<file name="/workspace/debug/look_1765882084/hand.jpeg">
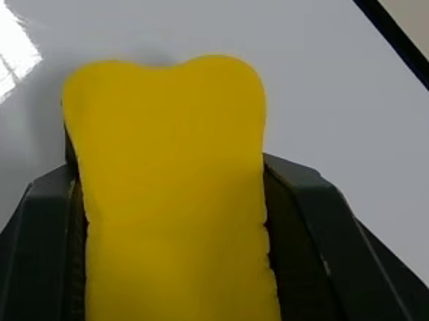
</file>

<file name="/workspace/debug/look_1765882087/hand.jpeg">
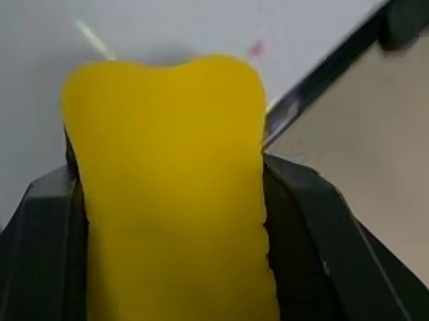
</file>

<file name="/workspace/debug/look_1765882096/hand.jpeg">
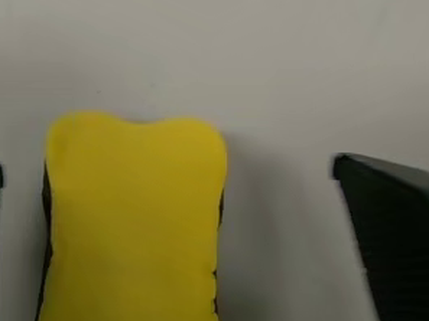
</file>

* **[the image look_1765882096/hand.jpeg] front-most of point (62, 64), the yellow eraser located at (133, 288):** yellow eraser located at (133, 288)
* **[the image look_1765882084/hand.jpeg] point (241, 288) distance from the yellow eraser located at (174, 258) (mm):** 10
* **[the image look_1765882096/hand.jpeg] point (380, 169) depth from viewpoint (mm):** 97
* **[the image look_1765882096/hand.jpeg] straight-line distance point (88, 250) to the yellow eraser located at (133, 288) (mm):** 10
